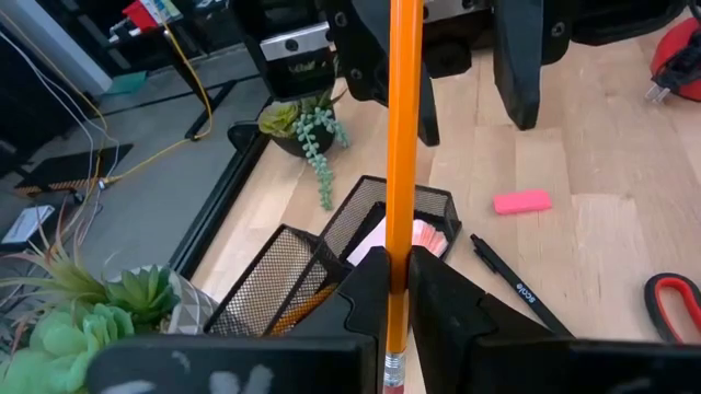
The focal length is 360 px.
the point at column 79, row 378 distance to camera (millimetres)	207
measured depth of the point at column 129, row 324 (millimetres)	225
depth of the point at column 220, row 35 (millimetres)	3592
farther from viewpoint the point at column 498, row 145 vs the point at column 380, row 94	point at column 498, row 145
deeper object, the point at column 657, row 91 vs the point at column 491, row 316	point at column 657, row 91
the point at column 220, row 35 to the point at column 491, row 316 dist (millimetres)	4157
distance from the point at column 129, row 324 to the point at column 79, row 378 (millimetres)	36
